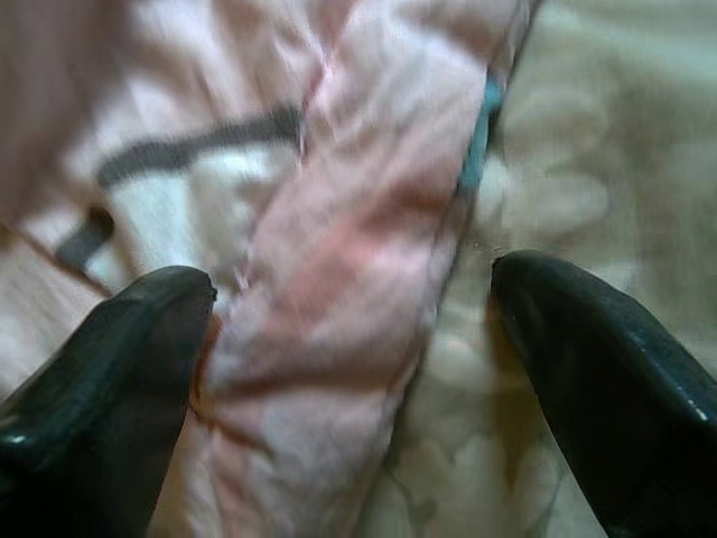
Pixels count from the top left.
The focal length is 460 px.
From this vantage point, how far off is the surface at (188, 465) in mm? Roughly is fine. That's 98 millimeters.
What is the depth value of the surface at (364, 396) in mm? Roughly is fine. 92 millimeters, roughly.
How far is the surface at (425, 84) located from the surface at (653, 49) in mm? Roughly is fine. Best guess: 53 millimeters.
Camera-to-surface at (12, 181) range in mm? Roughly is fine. About 114 millimeters.
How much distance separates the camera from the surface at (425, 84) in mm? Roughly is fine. The surface at (425, 84) sits about 99 millimeters away.
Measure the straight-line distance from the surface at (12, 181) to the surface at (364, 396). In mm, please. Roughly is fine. Looks like 105 millimeters.
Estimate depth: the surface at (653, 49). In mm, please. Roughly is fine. About 100 millimeters.
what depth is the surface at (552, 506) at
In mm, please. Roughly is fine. It's roughly 100 millimeters from the lens.
